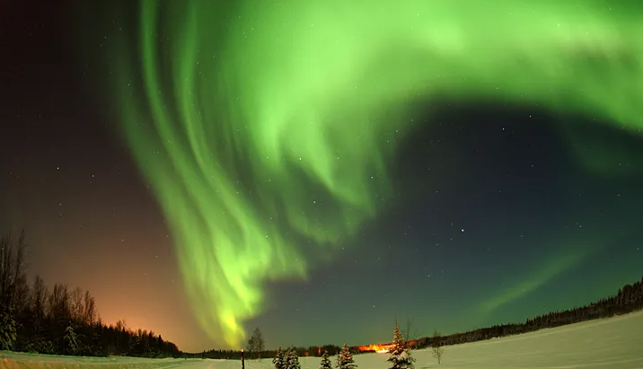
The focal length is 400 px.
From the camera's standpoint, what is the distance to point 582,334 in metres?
61.3

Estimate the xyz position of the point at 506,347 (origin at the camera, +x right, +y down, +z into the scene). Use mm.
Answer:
(29763, 26360, 65312)

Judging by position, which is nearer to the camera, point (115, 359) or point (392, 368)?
point (392, 368)

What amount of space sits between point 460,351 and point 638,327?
27352 mm

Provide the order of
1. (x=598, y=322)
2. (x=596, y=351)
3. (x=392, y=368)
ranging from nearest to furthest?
(x=392, y=368), (x=596, y=351), (x=598, y=322)

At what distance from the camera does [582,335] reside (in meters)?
60.3

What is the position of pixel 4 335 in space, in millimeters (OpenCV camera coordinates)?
(-27676, 13190, 35406)

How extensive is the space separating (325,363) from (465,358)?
95.0 feet

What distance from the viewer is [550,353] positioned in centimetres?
4841

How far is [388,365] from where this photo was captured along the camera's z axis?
54.8m

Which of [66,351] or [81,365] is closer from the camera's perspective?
[81,365]

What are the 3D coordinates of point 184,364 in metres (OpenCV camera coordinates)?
(-22.24, 29.16, 65.75)

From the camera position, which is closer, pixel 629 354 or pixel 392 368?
pixel 392 368

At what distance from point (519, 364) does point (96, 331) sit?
6892 centimetres

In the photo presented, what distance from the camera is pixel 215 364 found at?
70.4 meters

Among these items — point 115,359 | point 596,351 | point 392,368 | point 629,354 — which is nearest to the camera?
point 392,368

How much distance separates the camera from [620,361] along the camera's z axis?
105 feet

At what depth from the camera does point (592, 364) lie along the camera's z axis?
32688 millimetres

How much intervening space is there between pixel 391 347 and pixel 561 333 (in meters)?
56.2

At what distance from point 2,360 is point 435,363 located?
1957 inches

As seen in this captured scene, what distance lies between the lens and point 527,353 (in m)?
52.7

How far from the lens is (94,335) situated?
2618 inches

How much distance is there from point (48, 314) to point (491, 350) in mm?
69341
